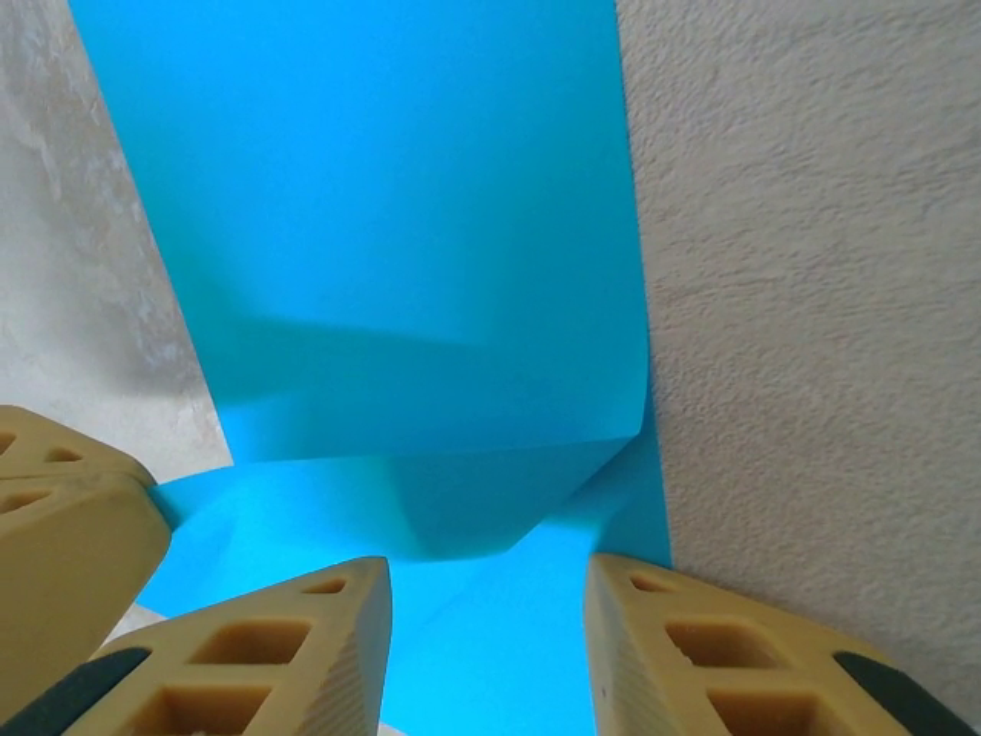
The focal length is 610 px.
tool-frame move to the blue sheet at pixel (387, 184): 1.5 cm left, then 5.7 cm up, then 2.0 cm forward
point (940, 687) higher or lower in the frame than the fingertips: lower
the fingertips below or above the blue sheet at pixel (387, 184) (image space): below
